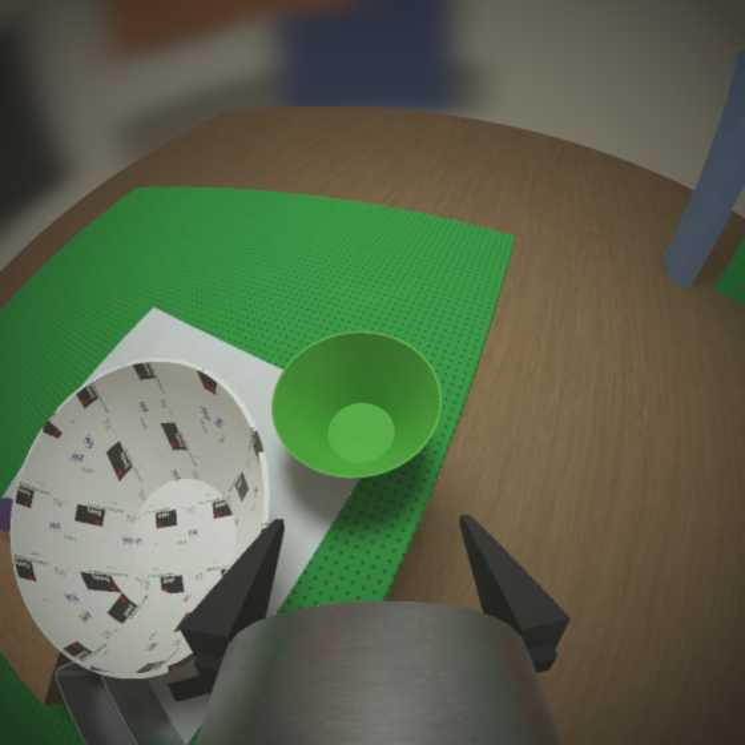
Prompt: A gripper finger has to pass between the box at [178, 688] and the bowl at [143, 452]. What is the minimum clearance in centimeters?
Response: roughly 5.4 centimeters

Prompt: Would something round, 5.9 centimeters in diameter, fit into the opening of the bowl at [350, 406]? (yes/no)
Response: yes

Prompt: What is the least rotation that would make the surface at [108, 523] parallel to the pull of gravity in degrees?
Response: roughly 34 degrees

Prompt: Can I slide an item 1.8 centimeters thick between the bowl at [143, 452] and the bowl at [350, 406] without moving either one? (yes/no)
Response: yes

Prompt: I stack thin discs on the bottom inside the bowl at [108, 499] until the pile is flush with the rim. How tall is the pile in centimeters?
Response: roughly 10.2 centimeters

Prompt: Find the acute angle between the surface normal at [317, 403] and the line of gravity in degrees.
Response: roughly 60 degrees

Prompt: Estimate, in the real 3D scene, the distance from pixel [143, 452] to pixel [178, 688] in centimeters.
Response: roughly 21.2 centimeters

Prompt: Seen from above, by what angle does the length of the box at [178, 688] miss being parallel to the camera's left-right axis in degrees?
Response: roughly 29 degrees

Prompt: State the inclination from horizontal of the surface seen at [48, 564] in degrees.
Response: roughly 63 degrees

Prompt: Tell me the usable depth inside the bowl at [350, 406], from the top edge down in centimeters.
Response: roughly 6.2 centimeters

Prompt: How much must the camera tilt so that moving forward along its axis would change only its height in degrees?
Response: roughly 36 degrees

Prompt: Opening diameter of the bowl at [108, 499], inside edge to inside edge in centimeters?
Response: roughly 22.6 centimeters

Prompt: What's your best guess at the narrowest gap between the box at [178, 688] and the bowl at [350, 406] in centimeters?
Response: roughly 19.3 centimeters

